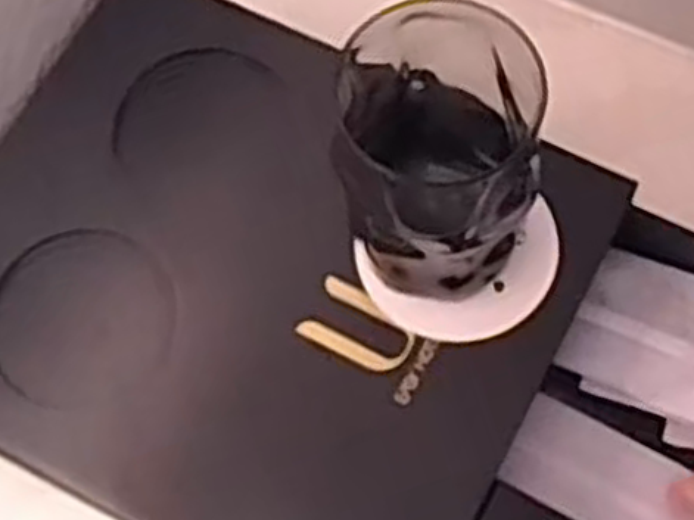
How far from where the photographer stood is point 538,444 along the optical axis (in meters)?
0.49

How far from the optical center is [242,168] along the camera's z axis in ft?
1.64

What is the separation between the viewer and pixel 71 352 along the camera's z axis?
0.47m

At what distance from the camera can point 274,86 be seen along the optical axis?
51.1cm

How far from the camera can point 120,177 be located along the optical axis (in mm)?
497

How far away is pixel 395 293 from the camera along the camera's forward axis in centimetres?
46.6

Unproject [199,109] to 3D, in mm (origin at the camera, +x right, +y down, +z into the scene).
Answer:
(-66, -67, 512)

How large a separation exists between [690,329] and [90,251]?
0.864 feet

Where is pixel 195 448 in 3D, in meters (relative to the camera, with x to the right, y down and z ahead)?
(-0.061, 0.076, 0.450)

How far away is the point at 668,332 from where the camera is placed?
48.7cm

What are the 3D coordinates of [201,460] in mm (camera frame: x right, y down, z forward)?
(-59, 81, 448)

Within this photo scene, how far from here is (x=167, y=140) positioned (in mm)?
507

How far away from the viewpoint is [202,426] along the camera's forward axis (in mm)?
453
